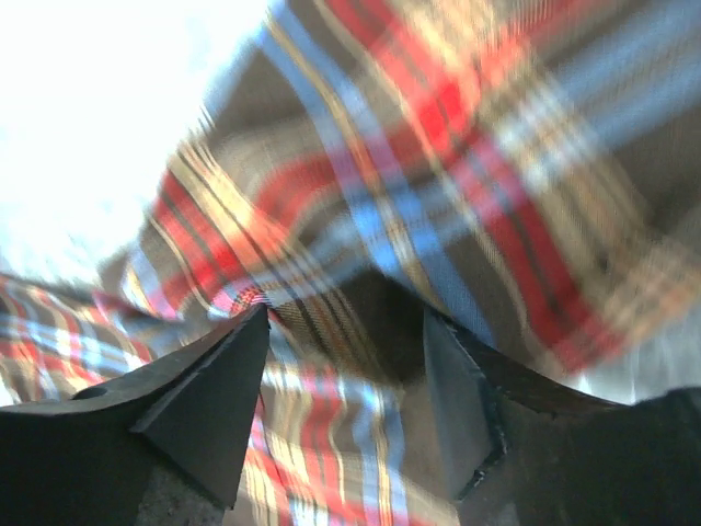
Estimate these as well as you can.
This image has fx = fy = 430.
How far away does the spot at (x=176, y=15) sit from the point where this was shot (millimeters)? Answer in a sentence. The camera is 191 millimeters from the spot at (x=176, y=15).
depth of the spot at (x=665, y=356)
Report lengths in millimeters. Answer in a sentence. Its depth is about 122 millimeters.
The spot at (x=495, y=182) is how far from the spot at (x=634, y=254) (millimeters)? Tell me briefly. About 44 millimeters, straight-line.
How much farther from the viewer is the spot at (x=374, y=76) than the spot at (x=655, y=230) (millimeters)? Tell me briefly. Around 32 millimeters, I think.
